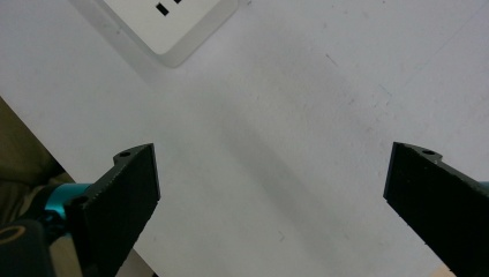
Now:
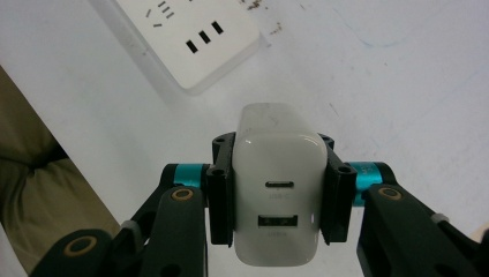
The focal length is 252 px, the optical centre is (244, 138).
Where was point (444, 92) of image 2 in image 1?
[460, 22]
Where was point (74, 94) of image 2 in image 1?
[49, 84]
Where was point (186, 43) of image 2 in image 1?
[156, 6]
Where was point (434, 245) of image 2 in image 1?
on the gripper
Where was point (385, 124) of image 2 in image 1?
[394, 67]
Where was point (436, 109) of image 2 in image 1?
[453, 42]
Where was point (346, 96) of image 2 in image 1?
[344, 43]
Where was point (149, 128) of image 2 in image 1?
[130, 110]
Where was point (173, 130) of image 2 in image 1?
[156, 108]
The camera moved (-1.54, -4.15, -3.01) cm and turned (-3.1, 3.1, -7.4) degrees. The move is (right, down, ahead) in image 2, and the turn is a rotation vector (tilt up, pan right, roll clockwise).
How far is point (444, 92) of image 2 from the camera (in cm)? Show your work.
Match in image 1: (460, 22)
Lens distortion: small
With the camera's turn undone = (460, 22) rotated by (3.1, -3.1, 7.4) degrees = (455, 38)
Shift in y = 38 - 92 = -54 px
Pixels from centre = 38 - 138 = -100 px
Depth = (focal length * move down - pixels from centre * move ahead) / shift = (252 * (-4.15) - (-100) * (-3.01)) / (-54) = (-1045.8 - 301) / (-54) = -1346.8 / (-54) = 24.9 cm
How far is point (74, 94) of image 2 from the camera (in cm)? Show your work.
Match in image 1: (49, 84)
Lens distortion: small
With the camera's turn undone = (49, 84) rotated by (3.1, -3.1, 7.4) degrees = (33, 40)
Shift in y = 40 - 94 = -54 px
Pixels from centre = 40 - 138 = -98 px
Depth = (focal length * move down - pixels from centre * move ahead) / shift = (252 * (-4.15) - (-98) * (-3.01)) / (-54) = (-1045.8 - 294.98) / (-54) = -1340.78 / (-54) = 24.8 cm
